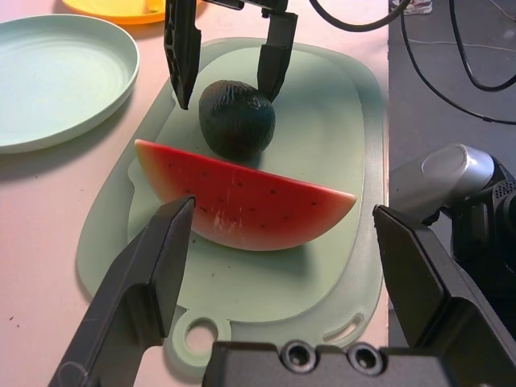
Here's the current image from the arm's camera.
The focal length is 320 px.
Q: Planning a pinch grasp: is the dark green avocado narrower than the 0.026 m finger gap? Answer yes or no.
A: No.
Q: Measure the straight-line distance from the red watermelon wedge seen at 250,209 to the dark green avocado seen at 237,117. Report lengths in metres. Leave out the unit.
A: 0.088
